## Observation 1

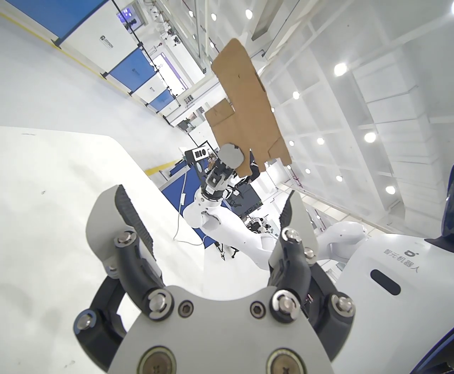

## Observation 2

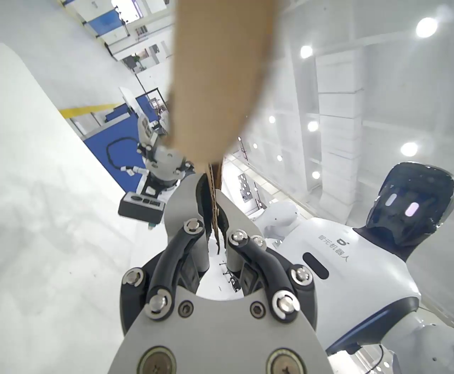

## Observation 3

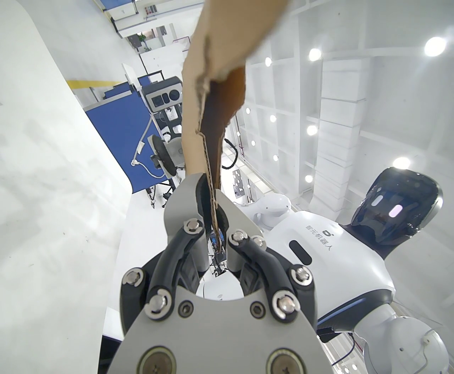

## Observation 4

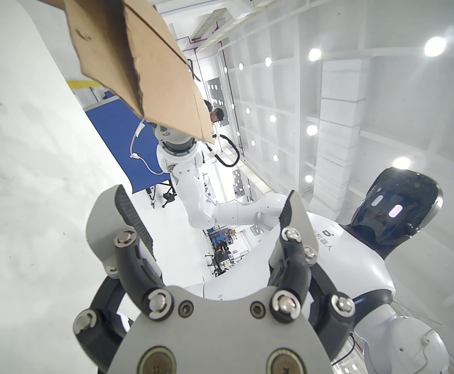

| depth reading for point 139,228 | 9 centimeters |
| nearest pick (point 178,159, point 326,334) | point 326,334 |
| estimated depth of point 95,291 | 30 centimeters |
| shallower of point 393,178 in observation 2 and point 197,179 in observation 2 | point 197,179 in observation 2 |
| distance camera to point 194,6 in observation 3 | 447 centimeters |
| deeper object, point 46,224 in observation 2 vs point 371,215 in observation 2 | point 371,215 in observation 2 |
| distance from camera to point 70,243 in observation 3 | 29 centimeters |
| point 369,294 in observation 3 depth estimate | 32 centimeters |
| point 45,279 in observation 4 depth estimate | 22 centimeters |
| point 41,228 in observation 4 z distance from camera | 25 centimeters |
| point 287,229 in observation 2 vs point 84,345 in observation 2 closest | point 84,345 in observation 2 |
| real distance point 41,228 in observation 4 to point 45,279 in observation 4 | 8 centimeters |
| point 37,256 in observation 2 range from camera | 24 centimeters |
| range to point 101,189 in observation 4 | 45 centimeters |
